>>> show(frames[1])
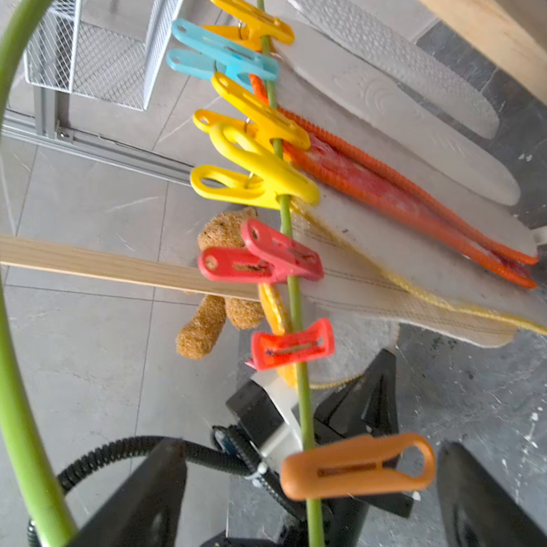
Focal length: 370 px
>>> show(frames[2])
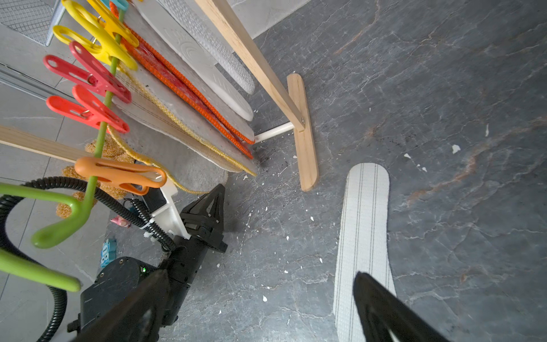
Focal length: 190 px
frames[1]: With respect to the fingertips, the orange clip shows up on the right side of the frame.
